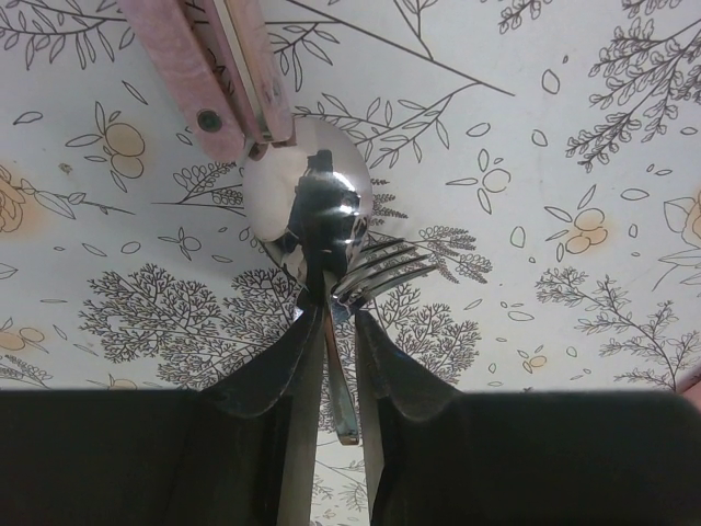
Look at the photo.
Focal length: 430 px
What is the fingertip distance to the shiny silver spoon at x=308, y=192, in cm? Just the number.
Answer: 5.0
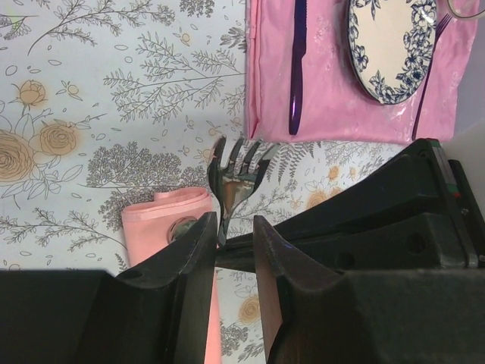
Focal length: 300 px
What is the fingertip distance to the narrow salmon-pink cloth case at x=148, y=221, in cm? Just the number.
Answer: 15.6
